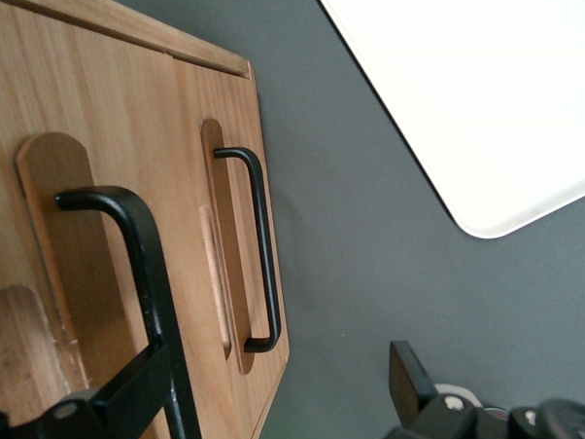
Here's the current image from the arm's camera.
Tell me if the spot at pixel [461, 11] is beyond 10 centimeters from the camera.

Yes

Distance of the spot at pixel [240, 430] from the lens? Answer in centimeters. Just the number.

30.6

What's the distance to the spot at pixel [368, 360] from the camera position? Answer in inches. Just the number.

17.7

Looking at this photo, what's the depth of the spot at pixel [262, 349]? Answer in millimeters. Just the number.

311

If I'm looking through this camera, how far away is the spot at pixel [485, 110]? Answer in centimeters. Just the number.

34.4

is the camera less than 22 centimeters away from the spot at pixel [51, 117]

Yes

